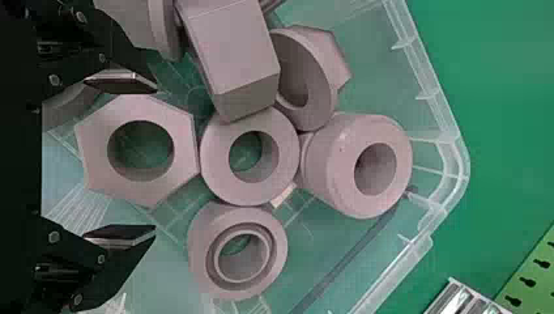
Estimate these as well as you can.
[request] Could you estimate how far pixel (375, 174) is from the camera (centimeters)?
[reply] 28.3 centimeters
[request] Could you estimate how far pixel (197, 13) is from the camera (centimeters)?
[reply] 17.9 centimeters
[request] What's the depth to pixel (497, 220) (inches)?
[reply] 20.6 inches
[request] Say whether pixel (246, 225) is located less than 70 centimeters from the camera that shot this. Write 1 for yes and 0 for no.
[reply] 1
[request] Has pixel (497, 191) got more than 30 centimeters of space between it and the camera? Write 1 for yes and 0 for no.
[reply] 1
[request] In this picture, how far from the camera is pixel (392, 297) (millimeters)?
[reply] 453 millimeters
